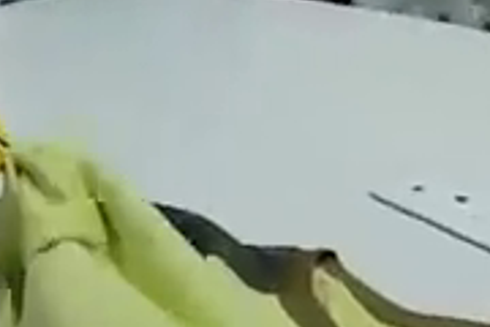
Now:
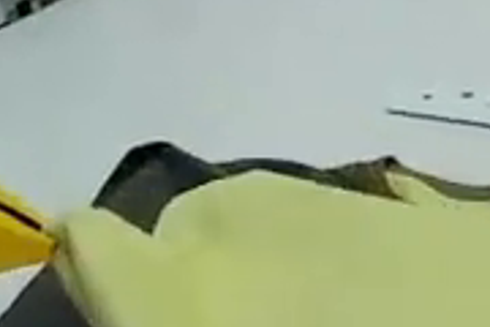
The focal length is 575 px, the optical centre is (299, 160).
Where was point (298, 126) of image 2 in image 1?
[272, 186]
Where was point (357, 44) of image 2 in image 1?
[373, 110]
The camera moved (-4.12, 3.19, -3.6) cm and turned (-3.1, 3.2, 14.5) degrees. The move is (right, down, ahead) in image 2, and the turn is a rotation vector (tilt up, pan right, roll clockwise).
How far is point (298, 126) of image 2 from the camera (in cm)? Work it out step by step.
In image 1: (272, 186)
Lens distortion: small
With the camera's turn undone = (272, 186) rotated by (3.1, -3.2, -14.5) degrees = (244, 165)
Disparity in x = 244 - 298 = -54 px
Pixels from centre = 244 - 299 = -55 px
Depth = (focal length · move right - pixels from centre · move ahead) / disparity = (575 · (-4.12) - (-55) · (-3.6)) / (-54) = (-2369 - 198) / (-54) = -2567 / (-54) = 47.5 cm
